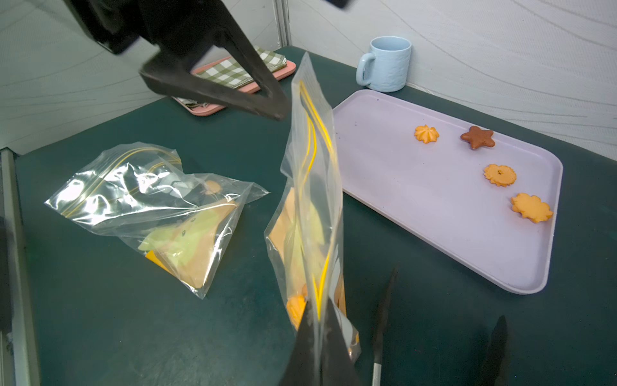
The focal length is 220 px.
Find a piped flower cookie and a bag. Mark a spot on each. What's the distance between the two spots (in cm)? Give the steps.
Piped flower cookie: pixel (534, 209), depth: about 29.5 cm
Bag: pixel (131, 197), depth: about 27.9 cm
Gap in the image plane: about 53.7 cm
Depth gap = 29.5 - 27.9 = 1.6 cm
Total distance = sqrt(gap in the image plane^2 + depth gap^2) = sqrt(53.7^2 + 1.6^2) = 53.7 cm
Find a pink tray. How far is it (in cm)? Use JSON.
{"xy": [193, 111], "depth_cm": 47.9}
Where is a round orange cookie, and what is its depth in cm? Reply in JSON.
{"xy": [502, 176], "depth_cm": 34.1}
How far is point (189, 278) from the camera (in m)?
0.257
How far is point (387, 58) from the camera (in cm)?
48.2
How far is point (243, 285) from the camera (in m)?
0.256
